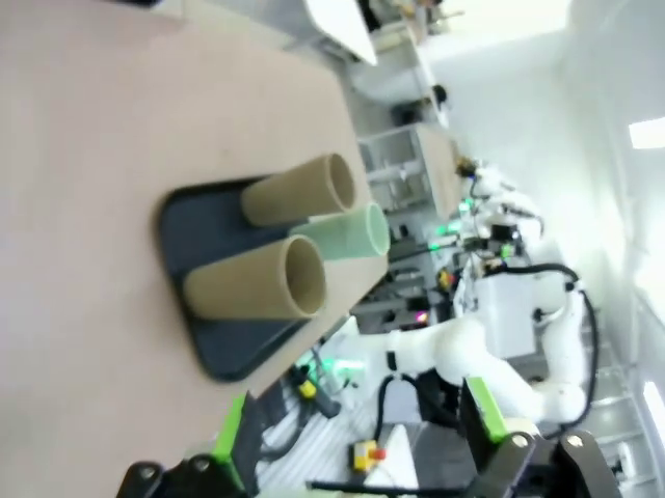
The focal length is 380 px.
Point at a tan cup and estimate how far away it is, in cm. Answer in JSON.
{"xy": [275, 280], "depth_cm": 36.2}
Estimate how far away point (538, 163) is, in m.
4.350
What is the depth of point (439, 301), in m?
2.415
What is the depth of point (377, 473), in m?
0.996
